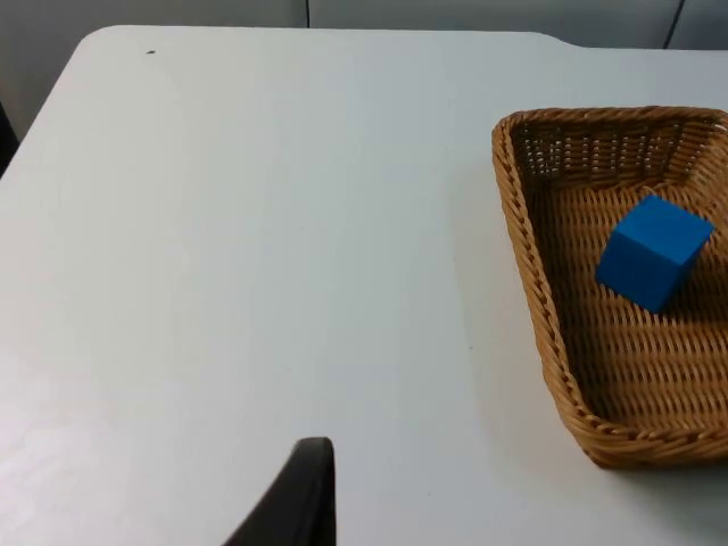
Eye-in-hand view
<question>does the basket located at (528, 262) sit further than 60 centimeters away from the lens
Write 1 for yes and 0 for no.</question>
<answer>0</answer>
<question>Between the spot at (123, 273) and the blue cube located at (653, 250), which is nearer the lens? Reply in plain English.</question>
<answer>Comparing the blue cube located at (653, 250) and the spot at (123, 273), the smaller distance from the camera belongs to the blue cube located at (653, 250).</answer>
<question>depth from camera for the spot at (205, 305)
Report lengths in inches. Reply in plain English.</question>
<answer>The camera sees the spot at (205, 305) at a depth of 20.4 inches.</answer>
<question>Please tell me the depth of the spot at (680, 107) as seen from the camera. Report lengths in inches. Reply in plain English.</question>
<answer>The distance between the lens and the spot at (680, 107) is 22.1 inches.</answer>
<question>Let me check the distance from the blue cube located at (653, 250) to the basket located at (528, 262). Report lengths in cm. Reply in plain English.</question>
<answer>The straight-line distance between the blue cube located at (653, 250) and the basket located at (528, 262) is 8.3 centimeters.</answer>
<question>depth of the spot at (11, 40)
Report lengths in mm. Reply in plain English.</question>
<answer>The range from the camera to the spot at (11, 40) is 853 millimeters.</answer>
